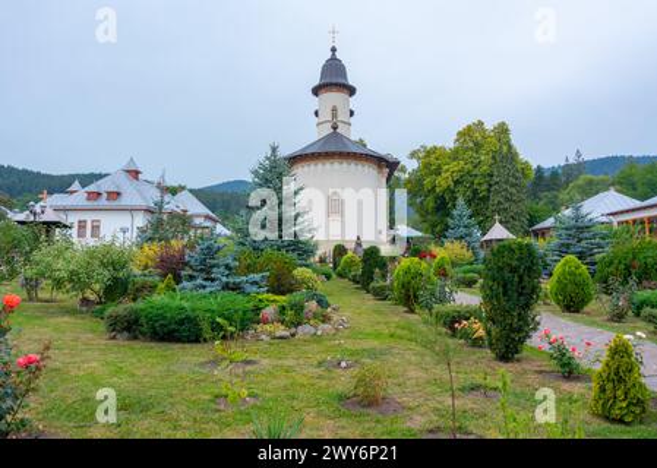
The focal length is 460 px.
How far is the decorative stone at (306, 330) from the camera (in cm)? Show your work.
Endpoints: (296, 330), (316, 329)
Real size ≈ 38.4 cm
Size in pixels = √((316 - 296)² + (330 - 329)²) = 20 px
Depth = focal length × real size / size in pixels = 460 × 38.4 / 20 = 883.2 cm
